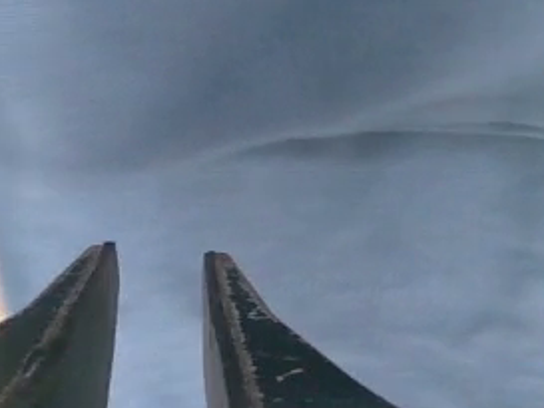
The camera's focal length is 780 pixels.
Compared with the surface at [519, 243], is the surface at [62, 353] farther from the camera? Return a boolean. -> False
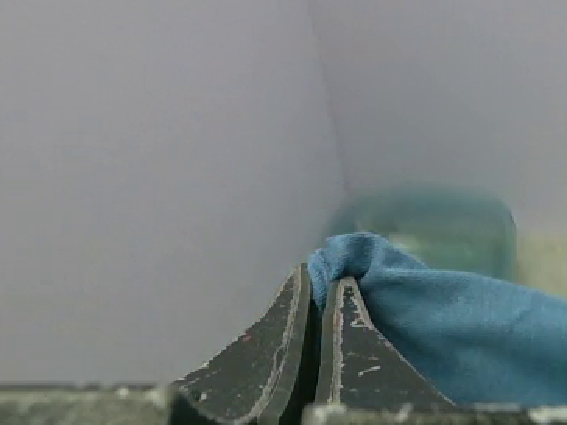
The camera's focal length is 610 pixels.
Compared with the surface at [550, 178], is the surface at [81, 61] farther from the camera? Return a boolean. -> False
